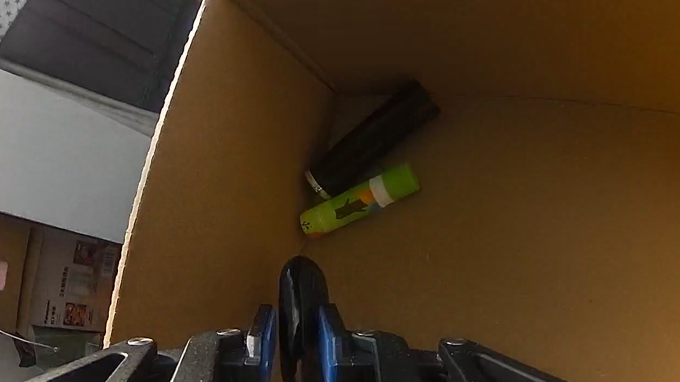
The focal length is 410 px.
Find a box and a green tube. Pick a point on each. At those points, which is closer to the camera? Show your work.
Box: pixel (567, 232), depth ≈ 15.1 cm
Green tube: pixel (395, 183), depth ≈ 18.9 cm
Depths: 15.1 < 18.9
Closer: box
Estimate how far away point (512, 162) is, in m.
0.17
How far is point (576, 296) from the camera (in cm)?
14.2
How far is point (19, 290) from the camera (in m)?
0.79
